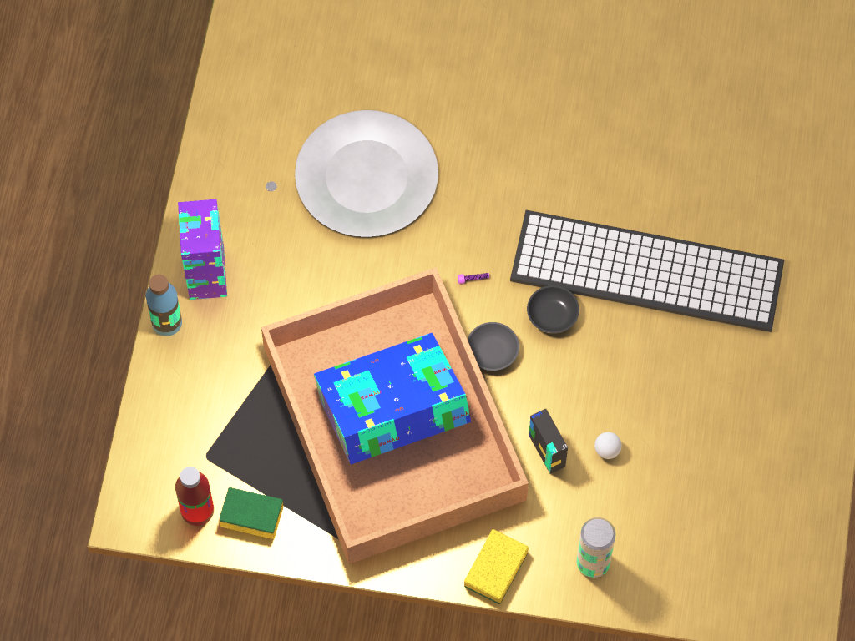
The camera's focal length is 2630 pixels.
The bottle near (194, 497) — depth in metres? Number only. 4.04
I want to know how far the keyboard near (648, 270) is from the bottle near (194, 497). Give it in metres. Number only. 0.84
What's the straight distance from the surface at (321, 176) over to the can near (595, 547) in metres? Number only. 0.83
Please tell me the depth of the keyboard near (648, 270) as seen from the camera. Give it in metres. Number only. 4.31
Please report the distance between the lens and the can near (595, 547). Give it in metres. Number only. 3.99
